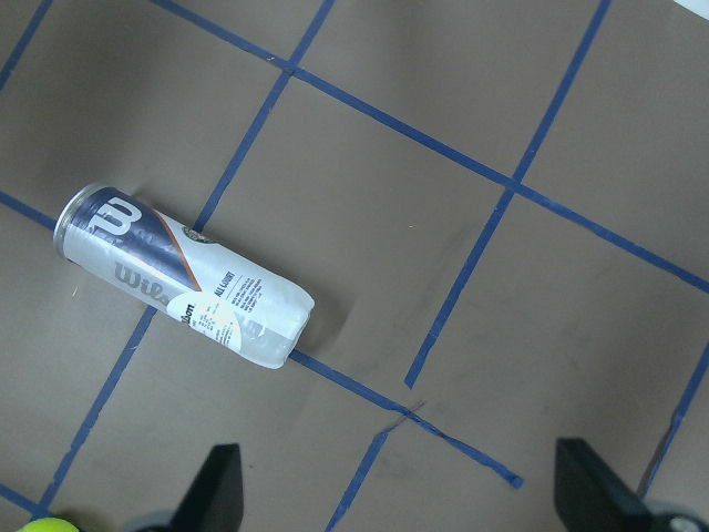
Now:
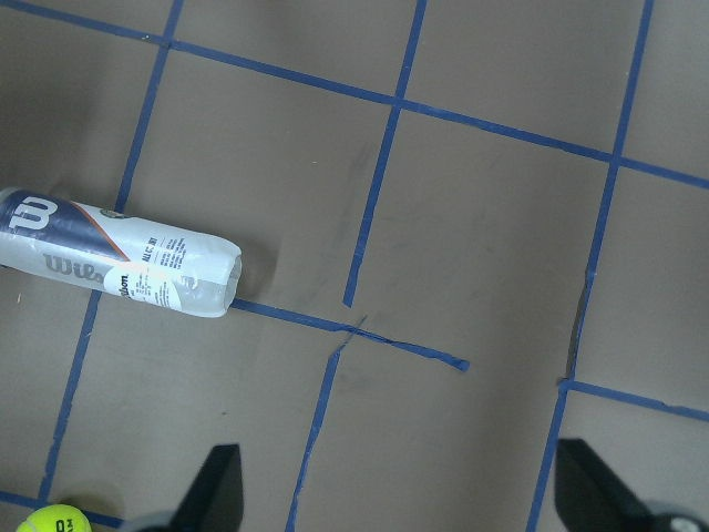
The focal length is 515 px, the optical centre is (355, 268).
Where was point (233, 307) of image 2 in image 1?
[289, 358]
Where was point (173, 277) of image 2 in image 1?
[241, 320]
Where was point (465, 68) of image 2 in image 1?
[593, 166]
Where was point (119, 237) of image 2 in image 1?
[196, 263]
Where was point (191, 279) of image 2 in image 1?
[258, 326]
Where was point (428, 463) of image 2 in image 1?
out of view
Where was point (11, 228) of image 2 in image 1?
[90, 227]
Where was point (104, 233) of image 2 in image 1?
[182, 255]
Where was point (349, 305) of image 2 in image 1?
[410, 385]
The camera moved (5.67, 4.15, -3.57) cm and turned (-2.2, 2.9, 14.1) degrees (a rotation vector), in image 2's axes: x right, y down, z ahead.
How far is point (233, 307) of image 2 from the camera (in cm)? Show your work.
Same point in image 1: (289, 358)
Lens distortion: small
Without the rotation = (289, 358) rotated by (2.2, -2.9, -14.1) degrees = (285, 355)
Parallax in x = 285 - 233 = 52 px
Pixels from centre = 285 - 355 = -70 px
Depth = (focal length * move right - pixels from centre * move ahead) / parallax = (515 * 5.67 - (-70) * (-3.57)) / 52 = (2920.05 - 249.9) / 52 = 2670.15 / 52 = 51.3 cm
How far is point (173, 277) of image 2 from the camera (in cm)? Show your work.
Same point in image 1: (241, 320)
Lens distortion: small
Without the rotation = (241, 320) rotated by (2.2, -2.9, -14.1) degrees = (228, 330)
Parallax in x = 228 - 173 = 55 px
Pixels from centre = 228 - 355 = -127 px
Depth = (focal length * move right - pixels from centre * move ahead) / parallax = (515 * 5.67 - (-127) * (-3.57)) / 55 = (2920.05 - 453.39) / 55 = 2466.66 / 55 = 44.8 cm
